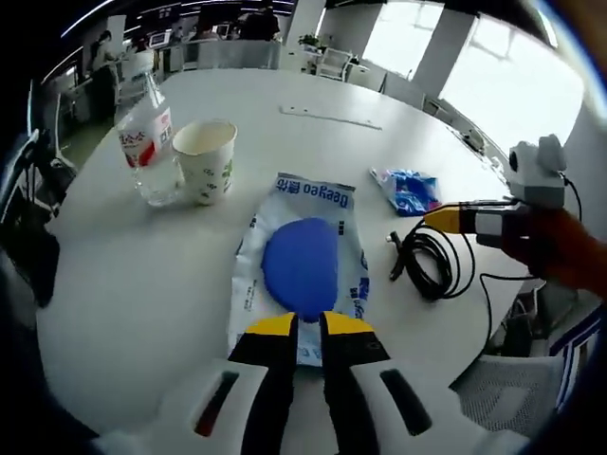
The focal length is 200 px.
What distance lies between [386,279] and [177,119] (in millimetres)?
472

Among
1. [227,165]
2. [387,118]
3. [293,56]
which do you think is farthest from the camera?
[293,56]

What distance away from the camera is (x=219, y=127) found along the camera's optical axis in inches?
7.37

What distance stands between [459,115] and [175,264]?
2.885m

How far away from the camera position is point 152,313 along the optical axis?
0.415ft

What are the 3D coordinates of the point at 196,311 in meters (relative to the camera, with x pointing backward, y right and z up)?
(-0.144, -0.098, -0.074)

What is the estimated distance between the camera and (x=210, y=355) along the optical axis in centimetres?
12.4

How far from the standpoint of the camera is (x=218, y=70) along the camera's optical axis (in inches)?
24.34

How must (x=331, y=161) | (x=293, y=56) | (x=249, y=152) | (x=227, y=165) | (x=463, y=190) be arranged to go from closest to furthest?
(x=227, y=165) < (x=249, y=152) < (x=331, y=161) < (x=463, y=190) < (x=293, y=56)

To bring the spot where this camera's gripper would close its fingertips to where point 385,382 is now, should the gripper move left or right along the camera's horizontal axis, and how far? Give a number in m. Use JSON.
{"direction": "right", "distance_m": 0.029}

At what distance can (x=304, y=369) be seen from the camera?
0.453 ft

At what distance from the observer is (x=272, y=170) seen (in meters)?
0.273

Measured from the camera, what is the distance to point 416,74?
6.719 ft

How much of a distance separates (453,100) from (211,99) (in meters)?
2.866

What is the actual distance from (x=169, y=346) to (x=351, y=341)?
0.152 meters

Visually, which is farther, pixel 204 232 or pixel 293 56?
pixel 293 56

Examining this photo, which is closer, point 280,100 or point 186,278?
point 186,278

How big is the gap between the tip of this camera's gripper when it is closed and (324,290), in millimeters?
57

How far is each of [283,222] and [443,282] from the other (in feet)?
0.755

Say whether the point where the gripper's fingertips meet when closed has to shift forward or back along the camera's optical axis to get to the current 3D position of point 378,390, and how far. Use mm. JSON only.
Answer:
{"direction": "back", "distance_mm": 80}

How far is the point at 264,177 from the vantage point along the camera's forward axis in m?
0.259

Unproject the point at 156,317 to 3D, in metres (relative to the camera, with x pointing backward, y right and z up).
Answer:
(-0.126, -0.137, -0.081)

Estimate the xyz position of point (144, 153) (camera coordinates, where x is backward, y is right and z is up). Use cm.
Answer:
(-13.0, -15.3, 6.8)

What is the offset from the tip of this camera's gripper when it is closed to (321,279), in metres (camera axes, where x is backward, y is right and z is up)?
(-0.059, 0.014, 0.001)

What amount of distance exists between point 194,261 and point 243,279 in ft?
0.180

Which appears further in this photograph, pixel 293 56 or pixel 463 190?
pixel 293 56

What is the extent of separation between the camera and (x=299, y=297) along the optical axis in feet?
0.549
